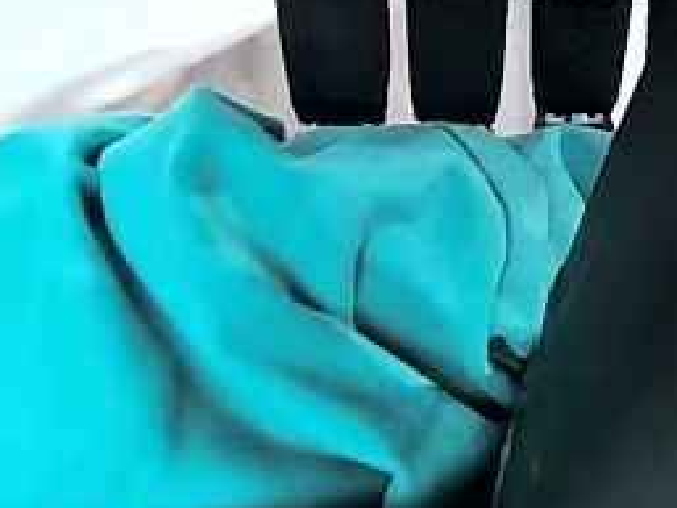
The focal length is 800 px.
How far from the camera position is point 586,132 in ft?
0.415

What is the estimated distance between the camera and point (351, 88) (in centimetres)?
12.3

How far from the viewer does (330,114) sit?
130 mm

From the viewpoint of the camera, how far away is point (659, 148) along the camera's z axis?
6.5 cm

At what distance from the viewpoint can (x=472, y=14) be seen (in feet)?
0.390

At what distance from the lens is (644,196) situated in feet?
0.222

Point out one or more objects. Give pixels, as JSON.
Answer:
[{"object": "teal cloth", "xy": [67, 354]}]
